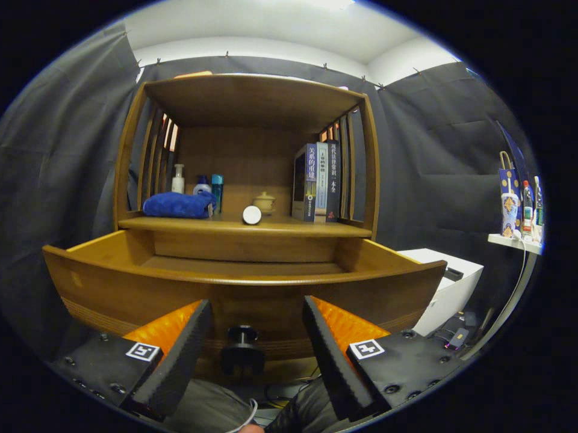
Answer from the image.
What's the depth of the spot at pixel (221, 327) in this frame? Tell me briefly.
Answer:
Estimated at 14.1 cm.
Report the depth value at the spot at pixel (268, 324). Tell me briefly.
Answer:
14.9 cm from the camera.
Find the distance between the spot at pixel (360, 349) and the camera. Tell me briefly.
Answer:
Somewhere near 6.7 cm.
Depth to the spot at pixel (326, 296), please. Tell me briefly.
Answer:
Looks like 15.8 cm.
